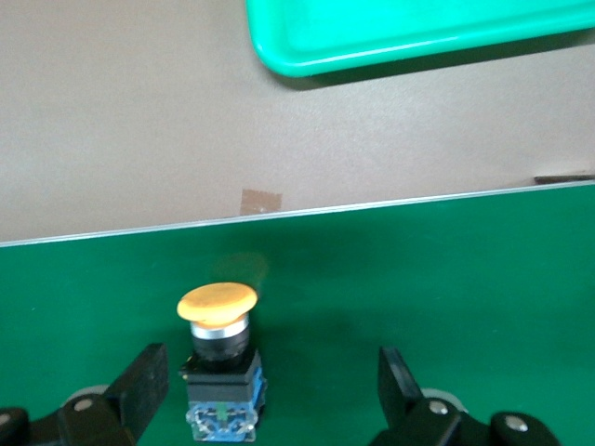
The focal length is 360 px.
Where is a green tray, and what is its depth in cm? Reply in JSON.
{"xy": [302, 37], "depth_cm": 24.3}
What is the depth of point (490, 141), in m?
0.242
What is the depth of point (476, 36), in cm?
21.1
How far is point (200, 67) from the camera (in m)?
0.253
